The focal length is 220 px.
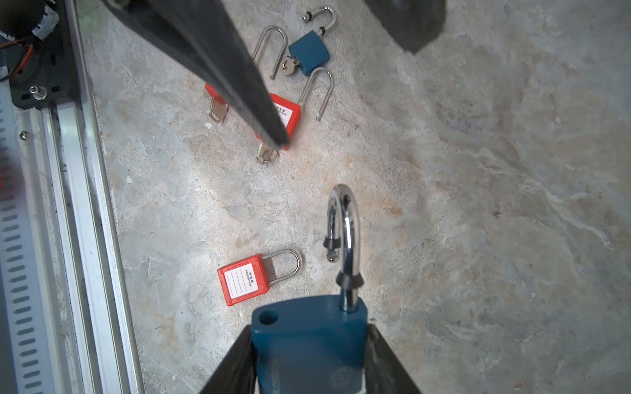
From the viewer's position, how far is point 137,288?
256 mm

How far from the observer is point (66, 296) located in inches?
9.92

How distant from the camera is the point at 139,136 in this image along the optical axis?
26.7cm

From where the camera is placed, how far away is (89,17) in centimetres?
27.7

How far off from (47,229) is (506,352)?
1.770ft

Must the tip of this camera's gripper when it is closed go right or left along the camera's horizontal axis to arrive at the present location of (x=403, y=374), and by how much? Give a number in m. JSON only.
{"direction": "right", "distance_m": 0.031}

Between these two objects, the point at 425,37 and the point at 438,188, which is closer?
the point at 425,37

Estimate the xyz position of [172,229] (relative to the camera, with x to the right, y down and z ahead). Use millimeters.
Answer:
(-153, 18, 259)

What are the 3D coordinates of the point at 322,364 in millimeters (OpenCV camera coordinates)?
(7, 51, 80)

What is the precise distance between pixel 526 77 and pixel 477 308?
262mm

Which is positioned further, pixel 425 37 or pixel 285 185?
pixel 285 185

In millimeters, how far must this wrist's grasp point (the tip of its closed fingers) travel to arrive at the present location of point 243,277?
155

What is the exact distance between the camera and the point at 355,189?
25.9cm

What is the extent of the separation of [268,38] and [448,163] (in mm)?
258

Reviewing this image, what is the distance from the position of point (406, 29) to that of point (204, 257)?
259 mm

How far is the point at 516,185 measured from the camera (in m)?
0.257

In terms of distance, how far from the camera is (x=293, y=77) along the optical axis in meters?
0.268

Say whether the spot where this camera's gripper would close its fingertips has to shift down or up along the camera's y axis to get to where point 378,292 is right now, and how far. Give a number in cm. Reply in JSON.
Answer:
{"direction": "down", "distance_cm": 3.4}

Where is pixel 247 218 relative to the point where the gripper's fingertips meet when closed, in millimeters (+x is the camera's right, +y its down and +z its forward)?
(-65, -44, 165)

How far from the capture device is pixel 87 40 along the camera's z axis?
0.275 meters

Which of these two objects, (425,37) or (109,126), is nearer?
(425,37)

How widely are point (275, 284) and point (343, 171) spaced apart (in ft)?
0.476

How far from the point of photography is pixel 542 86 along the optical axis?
264mm

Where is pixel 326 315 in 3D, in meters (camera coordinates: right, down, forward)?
(0.008, 0.035, 0.081)

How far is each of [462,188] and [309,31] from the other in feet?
0.836
